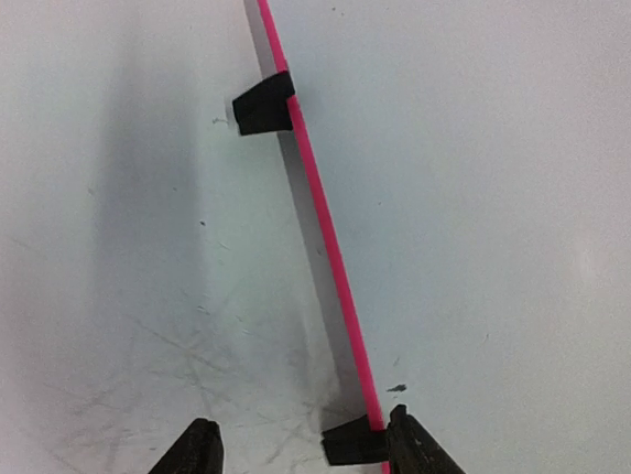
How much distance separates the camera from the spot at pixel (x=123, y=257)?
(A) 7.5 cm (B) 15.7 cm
B
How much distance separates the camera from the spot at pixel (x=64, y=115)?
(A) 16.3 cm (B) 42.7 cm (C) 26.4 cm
A
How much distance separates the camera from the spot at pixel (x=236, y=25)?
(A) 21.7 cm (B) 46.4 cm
A
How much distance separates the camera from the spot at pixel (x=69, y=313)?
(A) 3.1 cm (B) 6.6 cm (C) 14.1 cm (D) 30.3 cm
C
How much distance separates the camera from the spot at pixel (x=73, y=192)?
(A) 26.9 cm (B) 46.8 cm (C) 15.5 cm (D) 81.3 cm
C
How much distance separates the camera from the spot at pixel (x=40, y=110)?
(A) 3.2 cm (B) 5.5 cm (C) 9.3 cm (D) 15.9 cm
D
